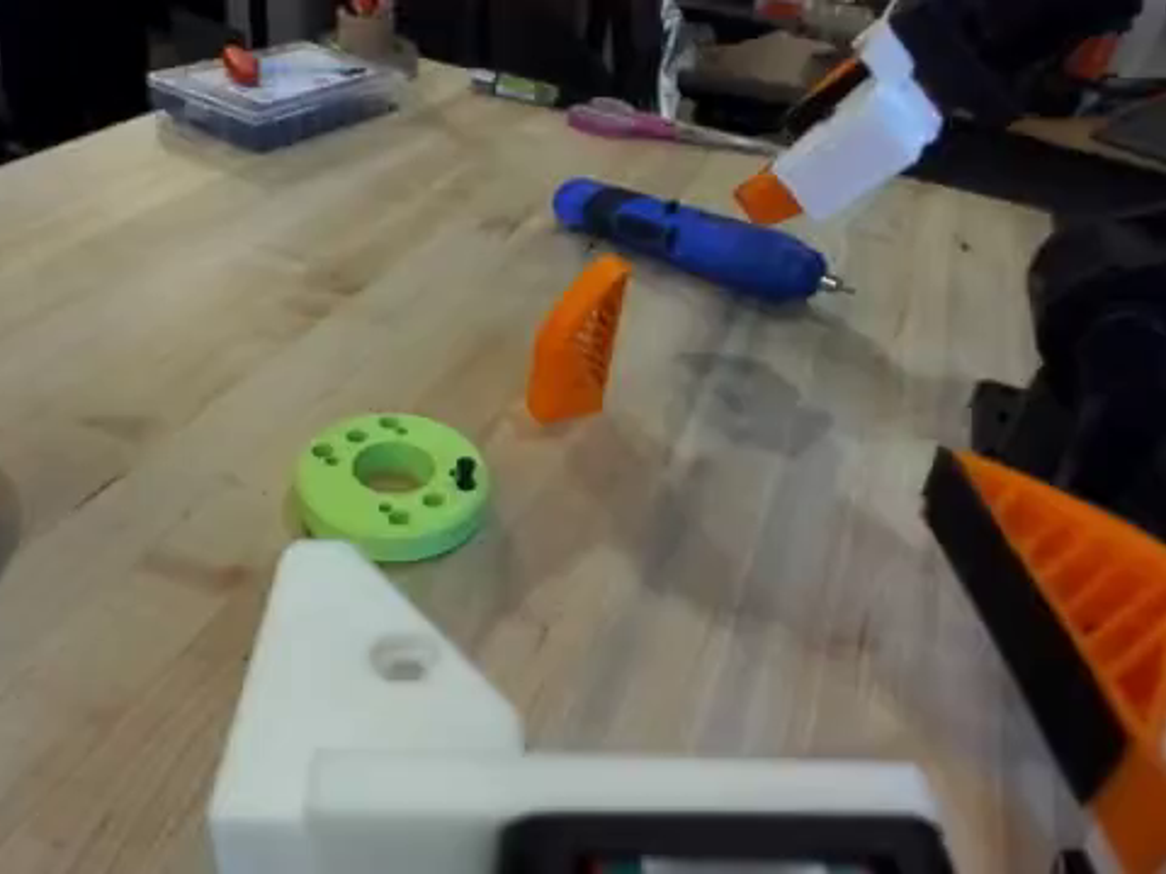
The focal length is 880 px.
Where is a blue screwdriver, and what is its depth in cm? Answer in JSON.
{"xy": [744, 256], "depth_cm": 61.2}
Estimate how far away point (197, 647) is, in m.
0.341
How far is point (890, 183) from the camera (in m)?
0.864
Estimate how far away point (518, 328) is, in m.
0.561
